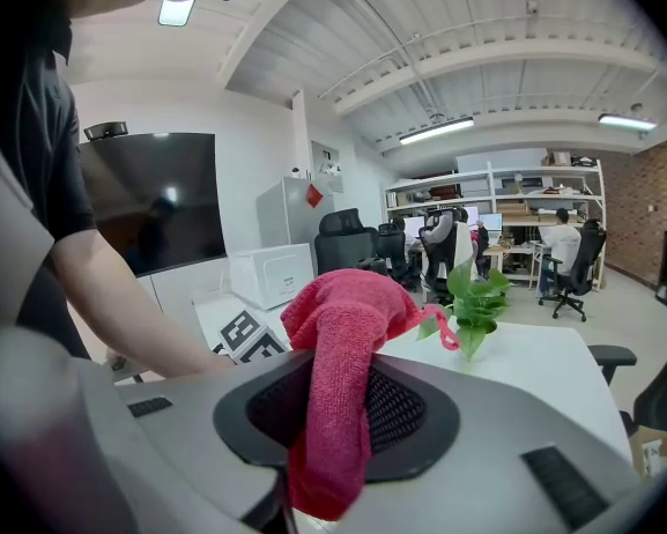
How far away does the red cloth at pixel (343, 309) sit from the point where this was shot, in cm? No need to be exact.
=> Roughly 10 cm.
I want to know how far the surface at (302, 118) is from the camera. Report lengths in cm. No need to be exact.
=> Roughly 161 cm.
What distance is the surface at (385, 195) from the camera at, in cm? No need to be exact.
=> Roughly 306 cm.
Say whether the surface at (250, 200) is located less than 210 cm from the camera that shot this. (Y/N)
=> Y.
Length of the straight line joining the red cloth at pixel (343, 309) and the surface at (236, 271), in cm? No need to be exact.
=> Roughly 84 cm.
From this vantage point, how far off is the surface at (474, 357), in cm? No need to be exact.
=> Roughly 31 cm.
